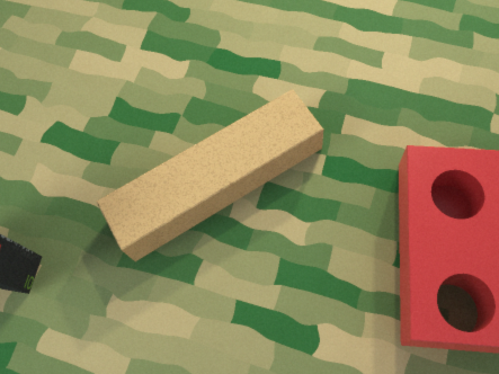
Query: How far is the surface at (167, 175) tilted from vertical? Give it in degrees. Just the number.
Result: 90
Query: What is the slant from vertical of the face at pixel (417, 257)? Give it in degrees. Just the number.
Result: 90
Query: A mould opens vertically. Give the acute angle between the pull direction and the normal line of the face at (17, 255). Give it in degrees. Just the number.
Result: 90
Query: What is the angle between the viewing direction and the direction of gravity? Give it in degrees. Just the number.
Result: 22
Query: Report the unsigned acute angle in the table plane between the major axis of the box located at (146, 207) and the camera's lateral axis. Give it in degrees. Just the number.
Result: 31
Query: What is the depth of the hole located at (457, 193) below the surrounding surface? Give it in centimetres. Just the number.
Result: 3
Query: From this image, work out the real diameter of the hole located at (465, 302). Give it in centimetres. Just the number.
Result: 3
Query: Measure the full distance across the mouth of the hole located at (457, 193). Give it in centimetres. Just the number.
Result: 3
